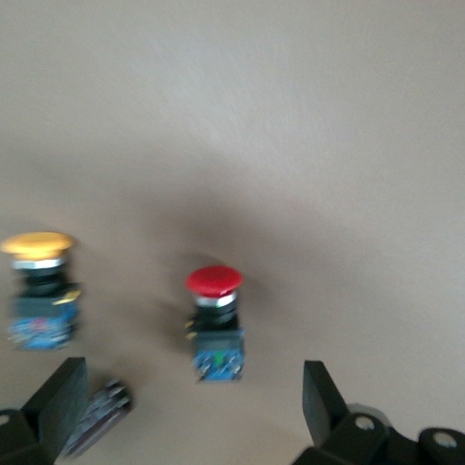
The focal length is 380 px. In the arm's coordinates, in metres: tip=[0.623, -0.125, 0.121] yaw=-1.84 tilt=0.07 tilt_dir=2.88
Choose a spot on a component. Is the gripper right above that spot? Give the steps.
Component: pixel (215, 331)
Spot straight below the gripper: (205, 295)
Offset right in the picture ≈ 0.005 m
Offset up in the picture ≈ -0.027 m
Picture right, in the arm's axes = (cos(yaw), sin(yaw)) = (cos(-1.84), sin(-1.84)) = (-0.266, -0.964)
Picture up, in the arm's axes = (-sin(yaw), cos(yaw)) = (0.964, -0.266)
Move = offset right × picture right + offset up × picture up = 0.005 × (-0.266, -0.964) + (-0.027) × (0.964, -0.266) = (-0.027, 0.002) m
New position = tip + move = (0.623, -0.125) + (-0.027, 0.002) = (0.596, -0.123) m
Length of the move = √((-0.027)² + 0.002²) = 0.027 m
Lined up (within 0.02 m)? 0.027 ≥ 0.02, so no
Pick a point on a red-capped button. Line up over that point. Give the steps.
Red-capped button: pixel (211, 281)
Spot straight below the gripper: (205, 295)
Offset right in the picture ≈ 0.004 m
Offset up in the picture ≈ 0.009 m
Picture right, in the arm's axes = (cos(yaw), sin(yaw)) = (cos(-1.84), sin(-1.84)) = (-0.266, -0.964)
Picture up, in the arm's axes = (-sin(yaw), cos(yaw)) = (0.964, -0.266)
Move = offset right × picture right + offset up × picture up = 0.004 × (-0.266, -0.964) + 0.009 × (0.964, -0.266) = (0.008, -0.006) m
New position = tip + move = (0.623, -0.125) + (0.008, -0.006) = (0.631, -0.131) m
Length of the move = √(0.008² + (-0.006)²) = 0.010 m
Lined up already (within 0.02 m)? 0.010 < 0.02, so yes
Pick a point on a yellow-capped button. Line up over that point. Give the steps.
Yellow-capped button: pixel (32, 246)
Spot straight below the gripper: (205, 295)
Offset right in the picture ≈ -0.115 m
Offset up in the picture ≈ 0.037 m
Picture right, in the arm's axes = (cos(yaw), sin(yaw)) = (cos(-1.84), sin(-1.84)) = (-0.266, -0.964)
Picture up, in the arm's axes = (-sin(yaw), cos(yaw)) = (0.964, -0.266)
Move = offset right × picture right + offset up × picture up = -0.115 × (-0.266, -0.964) + 0.037 × (0.964, -0.266) = (0.066, 0.101) m
New position = tip + move = (0.623, -0.125) + (0.066, 0.101) = (0.689, -0.024) m
Length of the move = √(0.066² + 0.101²) = 0.121 m
Lined up already (within 0.02 m)? 0.121 ≥ 0.02, so no
